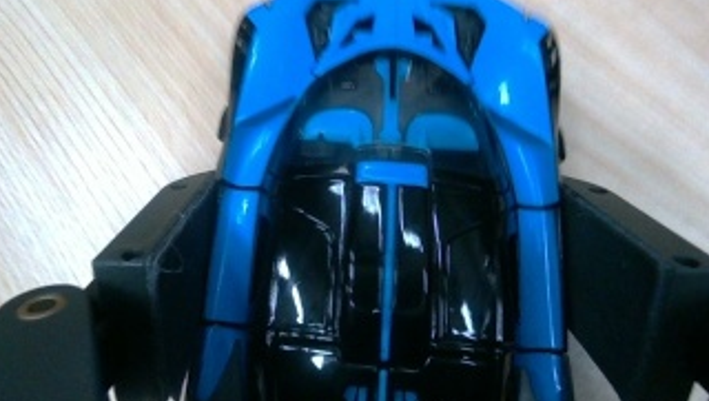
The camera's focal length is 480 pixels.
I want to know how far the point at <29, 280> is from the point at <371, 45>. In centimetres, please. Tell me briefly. The distance separating the point at <29, 280> and the point at <371, 45> is roughly 9.5 cm.
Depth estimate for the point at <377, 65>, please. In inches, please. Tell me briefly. The distance between the lens and the point at <377, 65> is 3.8 in.
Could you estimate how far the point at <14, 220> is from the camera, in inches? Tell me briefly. The z-distance from the camera to the point at <14, 220> is 4.5 in.
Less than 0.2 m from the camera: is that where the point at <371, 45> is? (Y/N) Y
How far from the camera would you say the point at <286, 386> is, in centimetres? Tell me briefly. The point at <286, 386> sits 7.0 cm from the camera.
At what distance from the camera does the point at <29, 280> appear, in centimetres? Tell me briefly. The point at <29, 280> sits 10.9 cm from the camera.
